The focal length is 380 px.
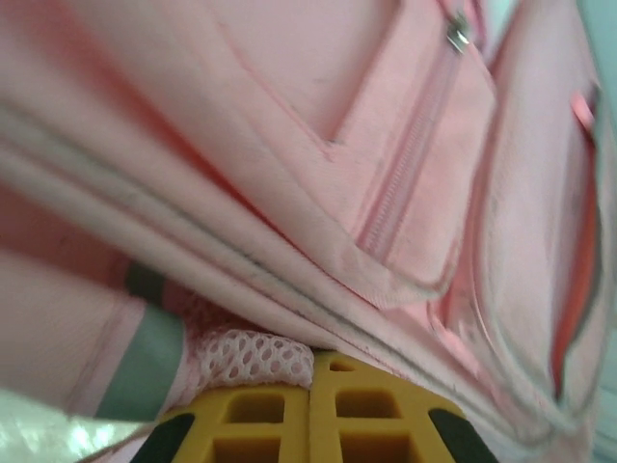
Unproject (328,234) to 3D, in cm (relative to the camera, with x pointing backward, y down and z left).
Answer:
(-8.6, 0.1, -0.5)

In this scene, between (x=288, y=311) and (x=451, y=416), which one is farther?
(x=288, y=311)

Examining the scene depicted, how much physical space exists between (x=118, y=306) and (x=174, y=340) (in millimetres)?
11

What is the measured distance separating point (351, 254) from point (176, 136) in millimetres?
48

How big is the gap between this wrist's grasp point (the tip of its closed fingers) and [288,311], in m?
0.021

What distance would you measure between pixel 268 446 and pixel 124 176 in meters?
0.049

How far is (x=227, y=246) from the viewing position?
0.073 metres

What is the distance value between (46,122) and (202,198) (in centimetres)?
2.6

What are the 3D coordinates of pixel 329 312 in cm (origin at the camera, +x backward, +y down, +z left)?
(-8.9, 2.0, -0.6)

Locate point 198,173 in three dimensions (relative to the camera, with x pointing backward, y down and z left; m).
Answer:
(-0.070, -0.010, 0.020)

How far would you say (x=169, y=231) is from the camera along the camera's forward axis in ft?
0.217

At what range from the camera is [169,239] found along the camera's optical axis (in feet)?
0.220

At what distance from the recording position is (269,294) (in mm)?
79

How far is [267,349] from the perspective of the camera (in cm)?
7.4

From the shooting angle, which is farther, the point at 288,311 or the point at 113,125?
the point at 288,311

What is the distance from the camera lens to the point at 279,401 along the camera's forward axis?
71mm

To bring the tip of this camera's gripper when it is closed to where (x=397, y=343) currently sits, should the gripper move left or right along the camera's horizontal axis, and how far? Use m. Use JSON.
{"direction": "right", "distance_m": 0.026}

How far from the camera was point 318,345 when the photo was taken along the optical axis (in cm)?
8.7

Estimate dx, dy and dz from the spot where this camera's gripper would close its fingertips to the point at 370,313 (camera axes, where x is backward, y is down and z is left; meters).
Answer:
(-0.003, -0.013, -0.016)

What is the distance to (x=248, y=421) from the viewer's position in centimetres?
7.3

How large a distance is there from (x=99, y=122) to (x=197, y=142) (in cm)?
1.7

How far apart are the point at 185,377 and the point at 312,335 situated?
2.9 cm

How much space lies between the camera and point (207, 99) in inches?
2.68
